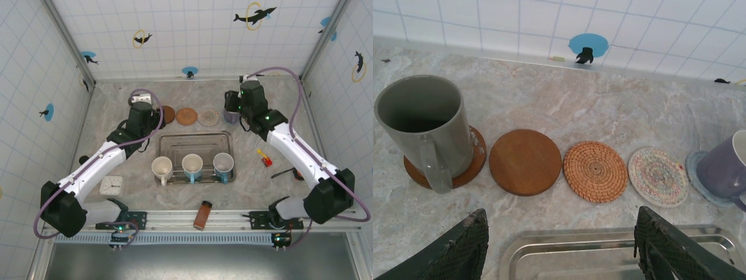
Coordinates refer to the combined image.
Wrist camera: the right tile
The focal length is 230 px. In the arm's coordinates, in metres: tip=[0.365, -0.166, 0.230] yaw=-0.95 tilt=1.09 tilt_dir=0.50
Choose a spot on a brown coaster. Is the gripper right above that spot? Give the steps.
Brown coaster: at (473, 169)
Where the gripper would land: (522, 268)
Error right in the image ≈ -0.079 m
Error up in the image ≈ 0.122 m
Image right, in the arm's axes = (cos(yaw), sin(yaw)) = (cos(-0.95), sin(-0.95)) = (0.582, -0.813)
Image up, in the arm's axes = (-sin(yaw), cos(yaw)) = (0.813, 0.582)
Move = error right * image right + error up * image up = -0.079 * (0.582, -0.813) + 0.122 * (0.813, 0.582) = (0.053, 0.135) m
Target = tip + move = (0.365, -0.166) + (0.053, 0.135) = (0.418, -0.031) m
Length of the move = sqrt(0.053^2 + 0.135^2) = 0.145 m
Lined up (within 0.02 m)? 0.145 >= 0.02, so no
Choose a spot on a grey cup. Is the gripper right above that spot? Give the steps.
Grey cup: at (428, 124)
Where the gripper would land: (522, 268)
Error right in the image ≈ -0.139 m
Error up in the image ≈ 0.158 m
Image right, in the arm's axes = (cos(yaw), sin(yaw)) = (cos(-0.95), sin(-0.95)) = (0.582, -0.813)
Image up, in the arm's axes = (-sin(yaw), cos(yaw)) = (0.813, 0.582)
Move = error right * image right + error up * image up = -0.139 * (0.582, -0.813) + 0.158 * (0.813, 0.582) = (0.048, 0.205) m
Target = tip + move = (0.365, -0.166) + (0.048, 0.205) = (0.413, 0.039) m
Length of the move = sqrt(0.048^2 + 0.205^2) = 0.211 m
Lined up (within 0.02 m)? 0.211 >= 0.02, so no
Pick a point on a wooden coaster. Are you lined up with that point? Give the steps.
Wooden coaster: at (525, 161)
Where the gripper would land: (522, 268)
Error right in the image ≈ -0.006 m
Error up in the image ≈ 0.141 m
Image right, in the arm's axes = (cos(yaw), sin(yaw)) = (cos(-0.95), sin(-0.95)) = (0.582, -0.813)
Image up, in the arm's axes = (-sin(yaw), cos(yaw)) = (0.813, 0.582)
Move = error right * image right + error up * image up = -0.006 * (0.582, -0.813) + 0.141 * (0.813, 0.582) = (0.111, 0.087) m
Target = tip + move = (0.365, -0.166) + (0.111, 0.087) = (0.476, -0.079) m
Length of the move = sqrt(0.111^2 + 0.087^2) = 0.141 m
Lined up (within 0.02 m)? 0.141 >= 0.02, so no
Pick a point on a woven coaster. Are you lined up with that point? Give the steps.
Woven coaster: at (595, 170)
Where the gripper would land: (522, 268)
Error right in the image ≈ 0.105 m
Error up in the image ≈ 0.139 m
Image right, in the arm's axes = (cos(yaw), sin(yaw)) = (cos(-0.95), sin(-0.95)) = (0.582, -0.813)
Image up, in the arm's axes = (-sin(yaw), cos(yaw)) = (0.813, 0.582)
Move = error right * image right + error up * image up = 0.105 * (0.582, -0.813) + 0.139 * (0.813, 0.582) = (0.174, -0.004) m
Target = tip + move = (0.365, -0.166) + (0.174, -0.004) = (0.539, -0.170) m
Length of the move = sqrt(0.174^2 + (-0.004)^2) = 0.174 m
Lined up (within 0.02 m)? 0.174 >= 0.02, so no
